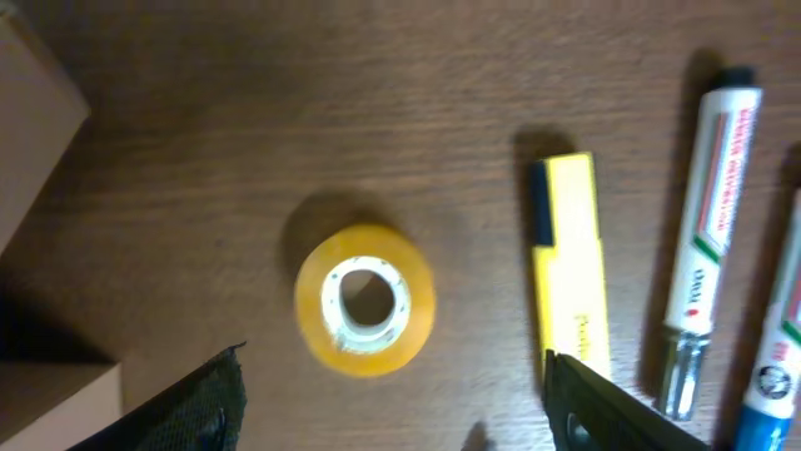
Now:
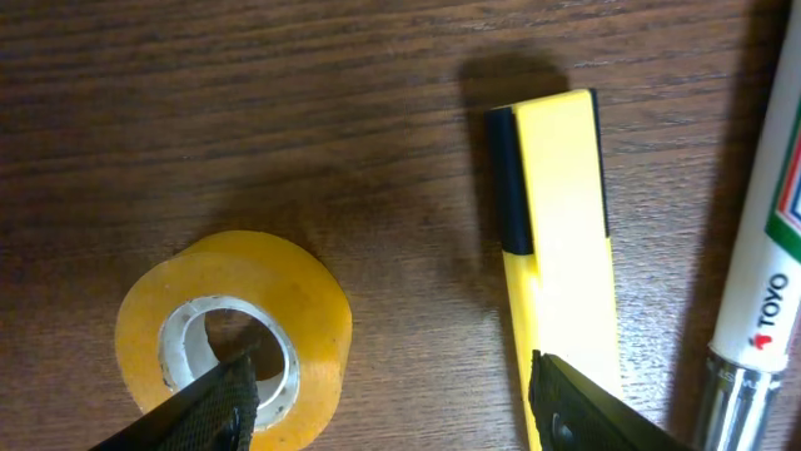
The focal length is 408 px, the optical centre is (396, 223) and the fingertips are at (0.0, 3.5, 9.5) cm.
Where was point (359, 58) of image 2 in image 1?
[454, 127]
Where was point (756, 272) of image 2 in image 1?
[687, 270]
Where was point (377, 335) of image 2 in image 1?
[448, 302]
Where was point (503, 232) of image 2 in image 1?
[535, 234]
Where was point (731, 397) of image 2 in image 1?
[678, 353]
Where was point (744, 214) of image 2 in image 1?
[680, 235]
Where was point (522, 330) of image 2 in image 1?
[544, 302]
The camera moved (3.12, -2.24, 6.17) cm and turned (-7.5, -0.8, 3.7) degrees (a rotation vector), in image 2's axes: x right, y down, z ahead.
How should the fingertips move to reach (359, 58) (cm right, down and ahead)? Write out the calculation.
Match in image 1: (454, 127)
Lens distortion: small
Without the rotation = (454, 127) rotated by (7.5, 0.8, -3.7) degrees = (454, 64)
Parallax in x = 454 - 359 = 95 px
Pixels from centre = 454 - 396 = 58 px
Depth = (focal length × move right - pixels from centre × move ahead) / parallax = (408 × 3.12 - 58 × 6.17) / 95 = (1272.96 - 357.86) / 95 = 915.1 / 95 = 9.6 cm
Right of the camera = (x - centre x) × depth / focal length = (359 - 396) × 9.6 / 408 = -0.9 cm
Down from the camera = (y - centre y) × depth / focal length = (58 - 223) × 9.6 / 408 = -3.9 cm
Offset = (right, down, depth) - fingertips = (-0.9, -3.9, 9.6) - (0.0, 3.5, 9.5) = (-0.9, -7.4, 0.1) cm
Between the fingers? no
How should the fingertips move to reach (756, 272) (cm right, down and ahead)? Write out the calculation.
Match in image 1: (687, 270)
Lens distortion: small
Without the rotation = (687, 270) rotated by (7.5, 0.8, -3.7) degrees = (695, 197)
Parallax in y = 197 - 272 = -75 px
Pixels from centre = 197 - 223 = -26 px
Depth = (focal length × move down - pixels from centre × move ahead) / parallax = (408 × (-2.24) - (-26) × 6.17) / (-75) = (-913.92 - (-160.42)) / (-75) = -753.5 / (-75) = 10.0 cm
Right of the camera = (x - centre x) × depth / focal length = (756 - 396) × 10.0 / 408 = 8.8 cm
Down from the camera = (y - centre y) × depth / focal length = (272 - 223) × 10.0 / 408 = 1.2 cm
Offset = (right, down, depth) - fingertips = (8.8, 1.2, 10.0) - (0.0, 3.5, 9.5) = (8.8, -2.3, 0.5) cm
Between the fingers? no
